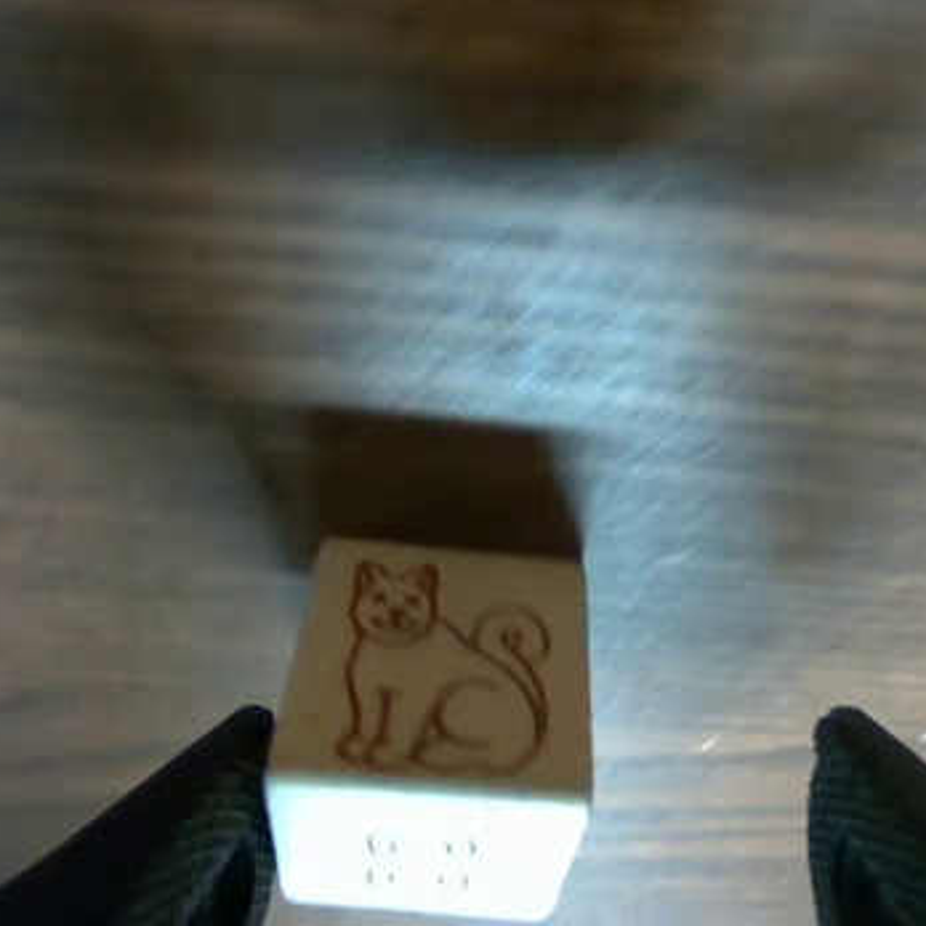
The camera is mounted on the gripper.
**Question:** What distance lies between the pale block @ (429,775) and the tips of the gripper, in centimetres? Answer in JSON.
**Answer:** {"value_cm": 1.8}

